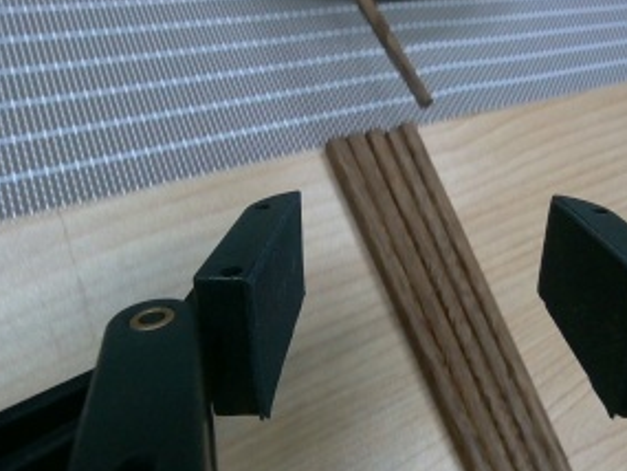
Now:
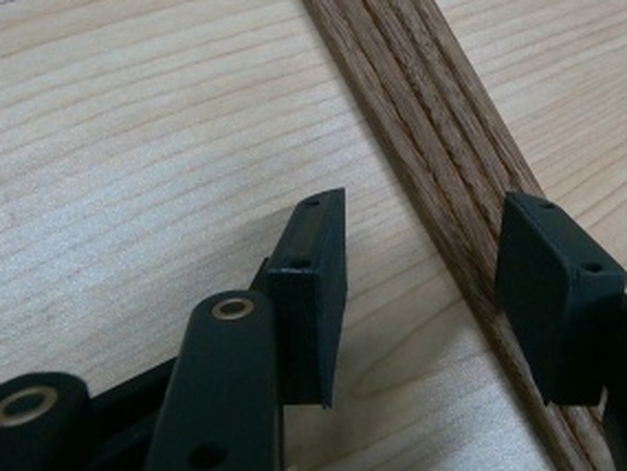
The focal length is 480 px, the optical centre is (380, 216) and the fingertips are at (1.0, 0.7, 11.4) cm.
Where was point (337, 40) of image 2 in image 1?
[378, 246]
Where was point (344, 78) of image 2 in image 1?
[380, 275]
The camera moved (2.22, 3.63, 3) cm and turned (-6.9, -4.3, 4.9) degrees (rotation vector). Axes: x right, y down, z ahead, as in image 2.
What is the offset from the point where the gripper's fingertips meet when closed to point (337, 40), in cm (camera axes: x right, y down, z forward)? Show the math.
In image 1: (378, 246)
Lens distortion: small
Corrected for the turn = (378, 246) rotated by (6.9, 4.3, -4.9) degrees = (414, 187)
Disparity in y = 187 − 40 = 147 px
Pixels from centre = 187 − 216 = -29 px
Depth = (focal length × move down − pixels from centre × move ahead) / disparity = (480 × 3.63 − (-29) × 3) / 147 = (1742.4 − (-87)) / 147 = 1829.4 / 147 = 12.4 cm
Right of the camera = (x − centre x) × depth / focal length = (337 − 380) × 12.4 / 480 = -1.1 cm
Down from the camera = (y − centre y) × depth / focal length = (40 − 216) × 12.4 / 480 = -4.5 cm
Offset = (right, down, depth) − fingertips = (-1.1, -4.5, 12.4) − (1.0, 0.7, 11.4) = (-2.1, -5.2, 1.0) cm
Between the fingers? no
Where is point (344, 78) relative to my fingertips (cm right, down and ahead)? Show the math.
In image 1: (380, 275)
Lens distortion: small
Corrected for the turn = (380, 275) rotated by (6.9, 4.3, -4.9) degrees = (419, 215)
Disparity in y = 215 − 78 = 137 px
Pixels from centre = 215 − 216 = -1 px
Depth = (focal length × move down − pixels from centre × move ahead) / disparity = (480 × 3.63 − (-1) × 3) / 137 = (1742.4 − (-3)) / 137 = 1745.4 / 137 = 12.7 cm
Right of the camera = (x − centre x) × depth / focal length = (344 − 380) × 12.7 / 480 = -1.0 cm
Down from the camera = (y − centre y) × depth / focal length = (78 − 216) × 12.7 / 480 = -3.7 cm
Offset = (right, down, depth) − fingertips = (-1.0, -3.7, 12.7) − (1.0, 0.7, 11.4) = (-2.0, -4.4, 1.3) cm
Between the fingers? no
